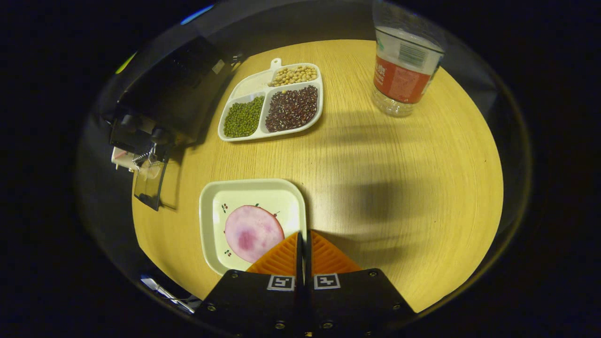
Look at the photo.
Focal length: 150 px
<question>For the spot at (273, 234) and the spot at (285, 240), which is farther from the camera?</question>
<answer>spot at (273, 234)</answer>
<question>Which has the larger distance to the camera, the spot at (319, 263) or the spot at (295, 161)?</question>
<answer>spot at (295, 161)</answer>
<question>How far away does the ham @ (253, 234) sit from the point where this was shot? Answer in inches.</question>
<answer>5.9</answer>
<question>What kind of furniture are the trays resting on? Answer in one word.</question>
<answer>Table</answer>
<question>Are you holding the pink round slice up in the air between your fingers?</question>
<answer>No, the pink slice is lying in the tray.</answer>
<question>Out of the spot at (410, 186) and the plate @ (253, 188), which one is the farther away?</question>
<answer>plate @ (253, 188)</answer>
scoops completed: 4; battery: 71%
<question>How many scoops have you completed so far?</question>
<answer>I have completed 4 scoops so far.</answer>
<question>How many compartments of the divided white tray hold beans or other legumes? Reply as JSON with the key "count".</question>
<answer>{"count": 3}</answer>
